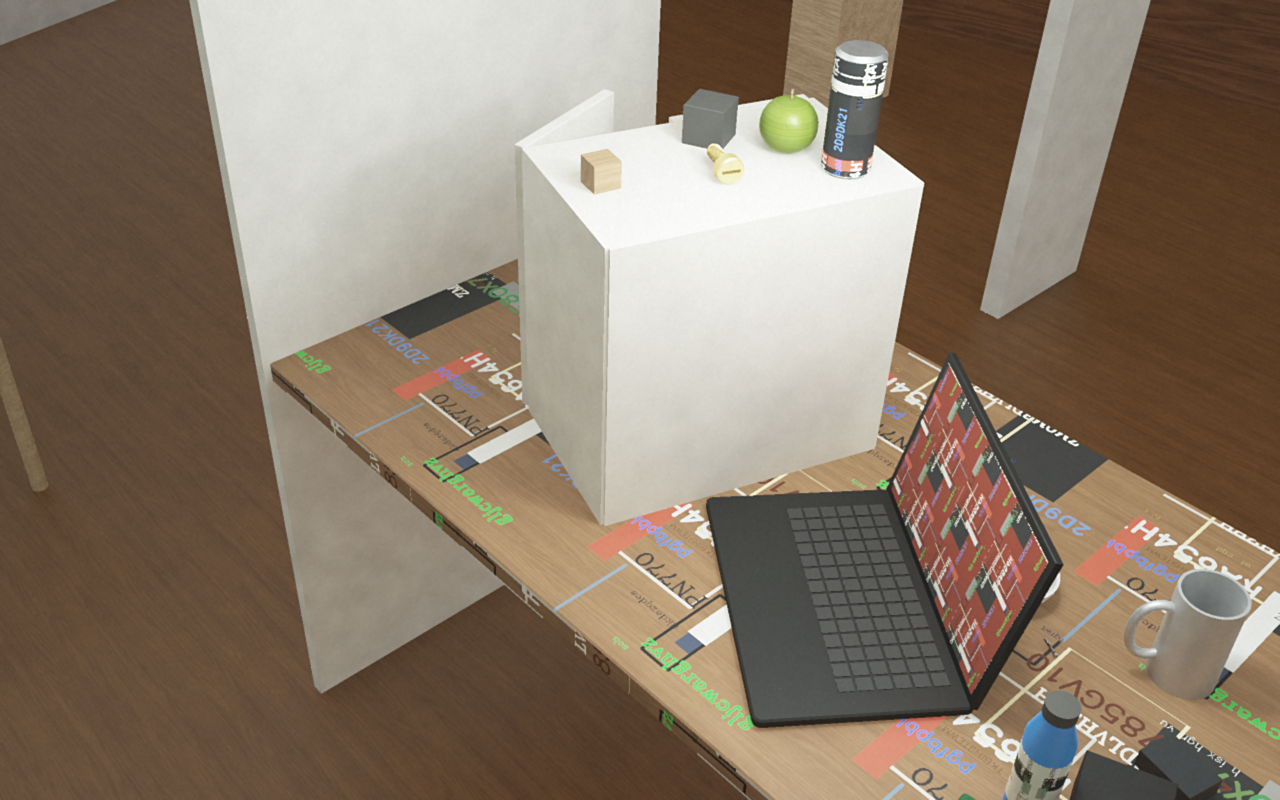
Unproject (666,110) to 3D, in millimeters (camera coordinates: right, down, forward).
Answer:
(78, -850, 3803)

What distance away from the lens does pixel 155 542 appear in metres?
2.308

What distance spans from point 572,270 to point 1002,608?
0.537 metres

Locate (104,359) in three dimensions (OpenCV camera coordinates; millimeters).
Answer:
(-1132, -86, 2739)

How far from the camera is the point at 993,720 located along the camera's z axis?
1246 millimetres

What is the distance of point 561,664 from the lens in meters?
2.113

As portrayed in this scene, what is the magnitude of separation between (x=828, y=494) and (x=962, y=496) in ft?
0.668

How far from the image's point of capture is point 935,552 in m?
1.353

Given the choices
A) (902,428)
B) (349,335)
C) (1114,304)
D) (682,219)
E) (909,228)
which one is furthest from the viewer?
(1114,304)

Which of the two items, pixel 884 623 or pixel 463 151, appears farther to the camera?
pixel 463 151

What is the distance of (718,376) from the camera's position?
1.387m

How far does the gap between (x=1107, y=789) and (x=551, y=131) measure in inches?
34.06

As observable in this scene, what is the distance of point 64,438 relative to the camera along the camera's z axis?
2.528 m

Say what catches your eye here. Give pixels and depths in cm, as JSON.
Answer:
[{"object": "block", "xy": [1179, 768], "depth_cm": 118.2}, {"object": "bolt", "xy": [725, 165], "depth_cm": 132.4}]

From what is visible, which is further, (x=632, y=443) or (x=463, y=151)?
(x=463, y=151)

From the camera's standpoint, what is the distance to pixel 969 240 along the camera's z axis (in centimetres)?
325.3

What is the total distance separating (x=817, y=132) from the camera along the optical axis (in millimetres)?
1388

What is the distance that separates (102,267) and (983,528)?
7.921 ft
